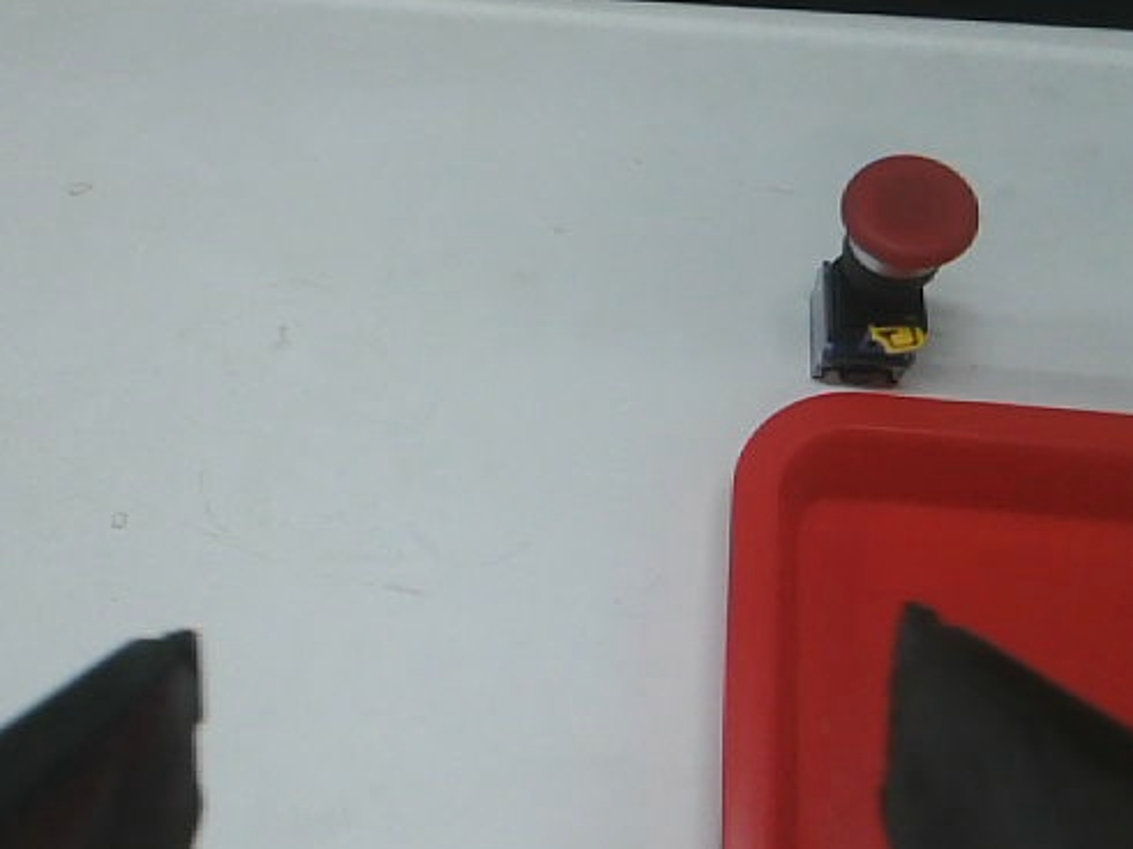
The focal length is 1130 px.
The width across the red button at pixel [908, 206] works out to 0.038 metres.
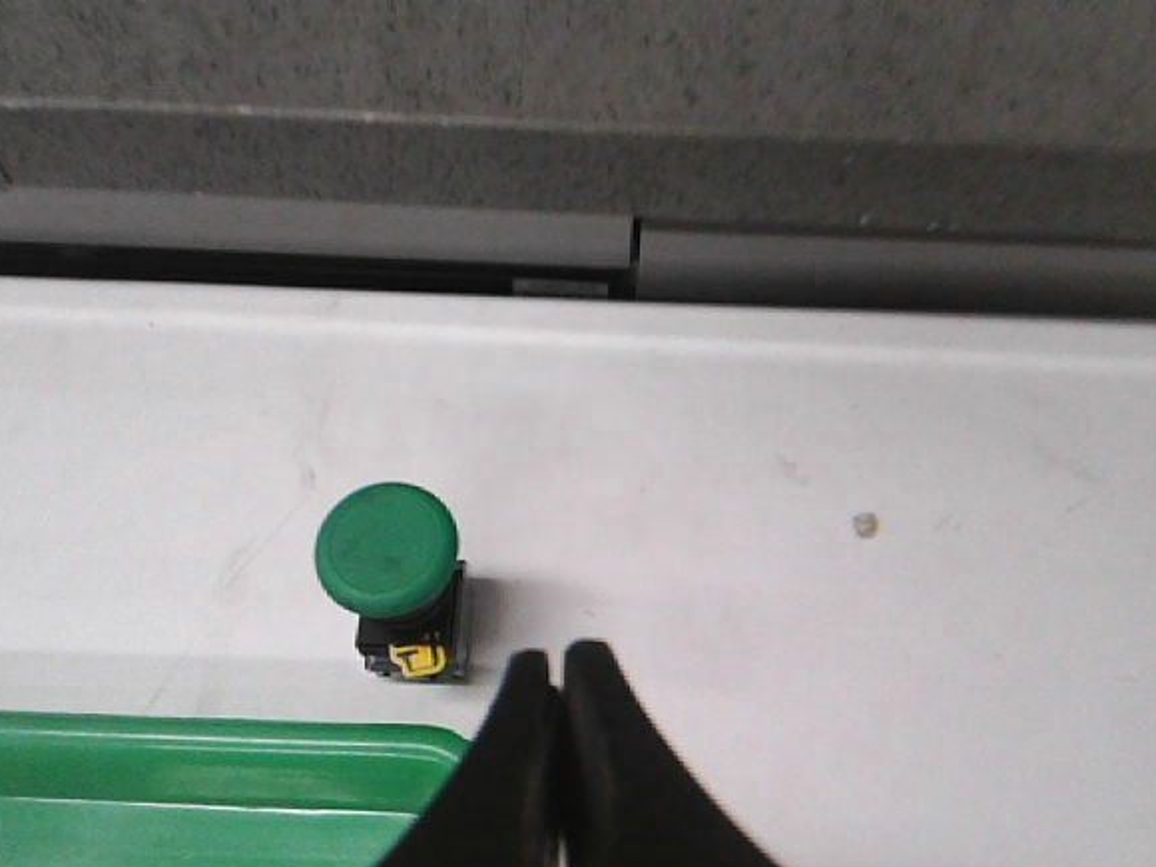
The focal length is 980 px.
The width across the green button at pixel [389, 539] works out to 0.037 metres.
